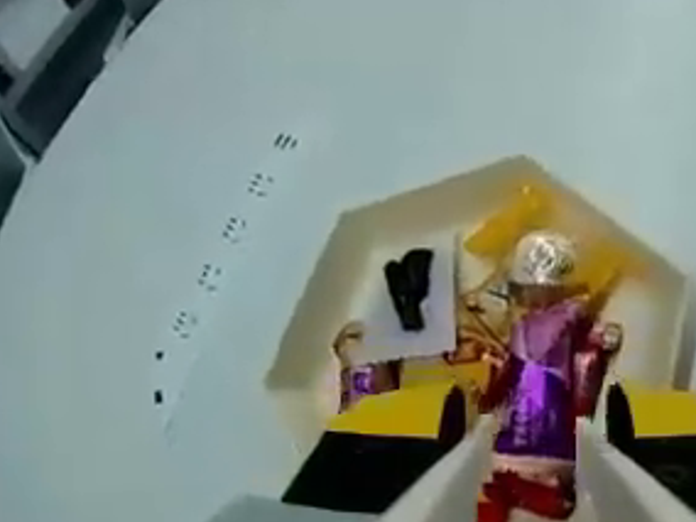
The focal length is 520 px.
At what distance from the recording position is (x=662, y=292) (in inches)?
7.85

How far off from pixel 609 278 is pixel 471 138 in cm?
14.1

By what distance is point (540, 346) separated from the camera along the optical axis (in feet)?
0.672

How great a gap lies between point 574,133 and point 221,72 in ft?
1.326

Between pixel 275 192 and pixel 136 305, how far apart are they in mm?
166

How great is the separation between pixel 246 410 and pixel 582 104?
11.40 inches

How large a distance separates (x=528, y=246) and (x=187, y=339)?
0.258 metres

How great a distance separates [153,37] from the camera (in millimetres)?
736

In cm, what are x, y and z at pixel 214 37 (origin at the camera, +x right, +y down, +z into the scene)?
(-18.6, -26.4, 60.3)

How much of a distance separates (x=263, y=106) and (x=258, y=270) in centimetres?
17.4

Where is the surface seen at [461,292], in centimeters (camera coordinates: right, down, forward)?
(5.7, 1.6, 25.8)

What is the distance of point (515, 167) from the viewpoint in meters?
0.257

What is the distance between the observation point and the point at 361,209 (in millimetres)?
295

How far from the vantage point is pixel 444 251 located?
0.917 ft

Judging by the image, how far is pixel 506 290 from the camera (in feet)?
0.793

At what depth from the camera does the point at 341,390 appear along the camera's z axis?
0.265 m

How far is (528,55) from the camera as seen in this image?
1.082 ft

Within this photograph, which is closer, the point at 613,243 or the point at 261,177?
the point at 613,243

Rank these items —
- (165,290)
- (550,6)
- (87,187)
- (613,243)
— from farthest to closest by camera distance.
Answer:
(87,187)
(165,290)
(550,6)
(613,243)

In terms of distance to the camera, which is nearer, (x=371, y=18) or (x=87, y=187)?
(x=371, y=18)

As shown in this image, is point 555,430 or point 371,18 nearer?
point 555,430

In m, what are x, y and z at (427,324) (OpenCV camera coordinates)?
(0.038, 0.031, 0.251)

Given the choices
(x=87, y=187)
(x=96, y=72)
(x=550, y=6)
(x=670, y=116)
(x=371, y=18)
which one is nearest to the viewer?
(x=670, y=116)
